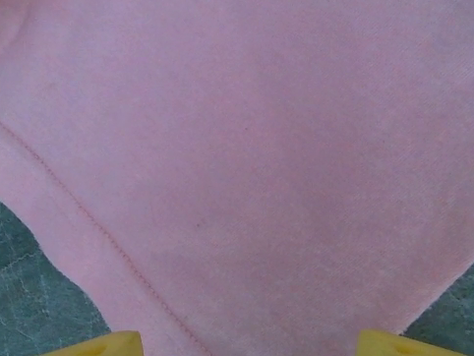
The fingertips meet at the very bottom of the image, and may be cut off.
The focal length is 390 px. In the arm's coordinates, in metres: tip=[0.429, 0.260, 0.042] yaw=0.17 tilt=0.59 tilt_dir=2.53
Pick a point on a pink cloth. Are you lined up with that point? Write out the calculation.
Pink cloth: at (264, 161)
Where the gripper would land: (276, 323)
Gap right in the image ≈ -0.003 m
Gap up in the image ≈ 0.045 m
Image right, in the arm's axes = (cos(yaw), sin(yaw)) = (cos(0.17), sin(0.17)) = (0.986, 0.169)
Image up, in the arm's axes = (-sin(yaw), cos(yaw)) = (-0.169, 0.986)
Move = gap right · image right + gap up · image up = -0.003 · (0.986, 0.169) + 0.045 · (-0.169, 0.986) = (-0.011, 0.044) m
New position = tip + move = (0.429, 0.260) + (-0.011, 0.044) = (0.418, 0.304) m
Distance to move = √((-0.011)² + 0.044²) = 0.045 m
Lined up (within 0.02 m)? 0.045 ≥ 0.02, so no
